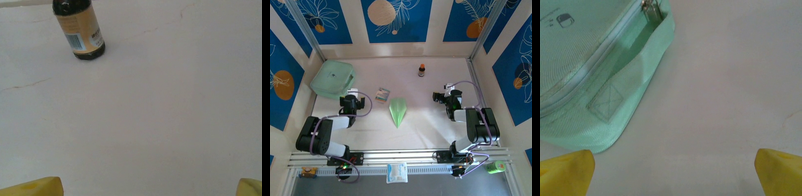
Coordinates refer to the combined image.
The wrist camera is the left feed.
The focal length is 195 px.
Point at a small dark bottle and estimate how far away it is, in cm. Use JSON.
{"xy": [81, 29], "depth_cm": 22.5}
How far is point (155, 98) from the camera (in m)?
0.203
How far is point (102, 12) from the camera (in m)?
0.331
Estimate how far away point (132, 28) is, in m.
0.289
